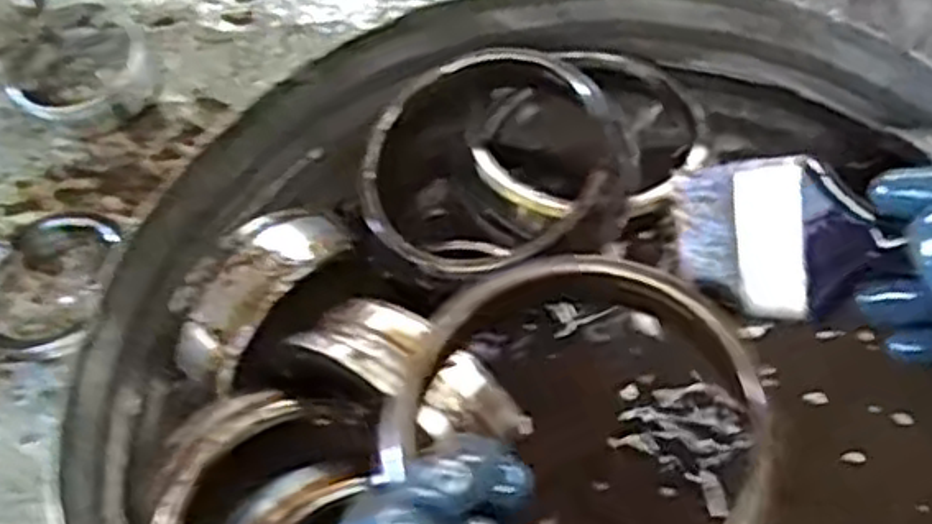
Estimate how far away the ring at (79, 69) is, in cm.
125.2
